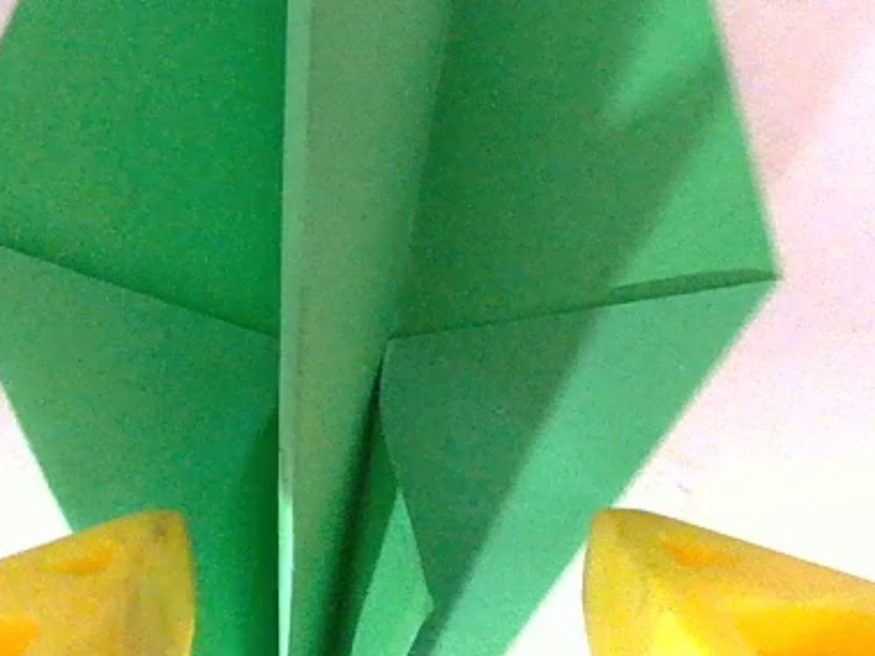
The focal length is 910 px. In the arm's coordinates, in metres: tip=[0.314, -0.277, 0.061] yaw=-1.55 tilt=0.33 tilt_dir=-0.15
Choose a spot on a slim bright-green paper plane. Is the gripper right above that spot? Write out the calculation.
Slim bright-green paper plane: at (459, 245)
Where the gripper would land: (375, 464)
Offset right in the image ≈ 0.014 m
Offset up in the image ≈ 0.027 m
Image right, in the arm's axes = (cos(yaw), sin(yaw)) = (cos(-1.55), sin(-1.55)) = (0.021, -1.000)
Image up, in the arm's axes = (-sin(yaw), cos(yaw)) = (1.000, 0.021)
Move = offset right × image right + offset up × image up = 0.014 × (0.021, -1.000) + 0.027 × (1.000, 0.021) = (0.027, -0.013) m
New position = tip + move = (0.314, -0.277) + (0.027, -0.013) = (0.341, -0.290) m
Length of the move = √(0.027² + (-0.013)²) = 0.030 m
Lined up (within 0.02 m)? 0.030 ≥ 0.02, so no
